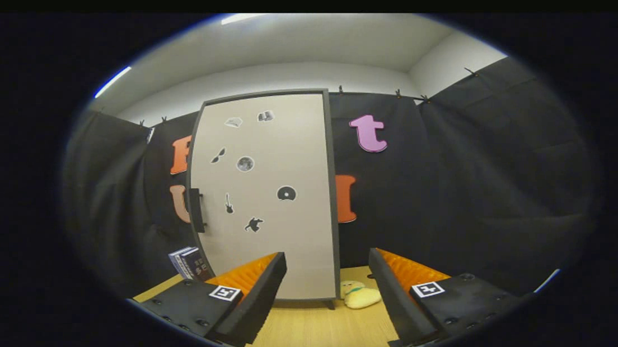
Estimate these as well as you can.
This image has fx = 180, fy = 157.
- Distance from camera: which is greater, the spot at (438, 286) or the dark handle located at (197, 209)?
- The dark handle located at (197, 209) is further.
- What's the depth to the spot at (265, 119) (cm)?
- Roughly 38.8 centimeters from the viewpoint.
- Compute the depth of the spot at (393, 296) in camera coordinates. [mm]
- It's 70 millimeters away.
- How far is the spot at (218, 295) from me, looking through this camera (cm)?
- I'd say 6.3 centimeters.
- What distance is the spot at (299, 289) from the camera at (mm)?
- Roughly 348 millimeters.
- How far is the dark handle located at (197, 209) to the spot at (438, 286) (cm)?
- About 42.8 centimeters apart.
